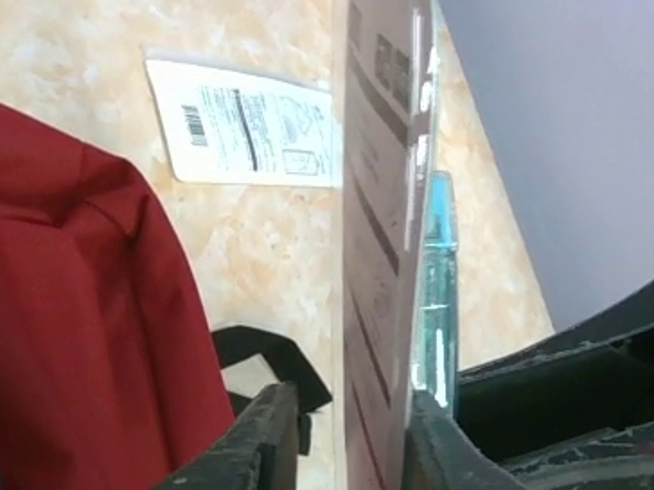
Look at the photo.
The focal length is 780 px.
depth reading for the spot at pixel x=475, y=214 - 0.721 m.
depth reading for the spot at pixel x=498, y=402 - 0.182 m.
depth reading for the spot at pixel x=487, y=322 - 0.682 m.
depth reading for the spot at pixel x=642, y=437 - 0.154 m.
depth reading for the spot at pixel x=88, y=440 - 0.273 m.
depth reading for the spot at pixel x=538, y=85 - 0.812 m.
the spot at pixel x=593, y=69 range from camera - 0.777 m.
straight-line distance the spot at pixel x=538, y=85 to the spot at pixel x=88, y=440 - 0.661 m.
